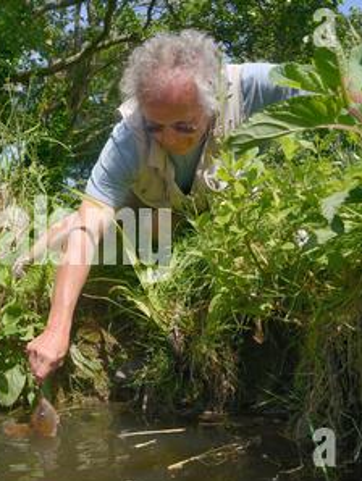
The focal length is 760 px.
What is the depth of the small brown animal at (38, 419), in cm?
267.4
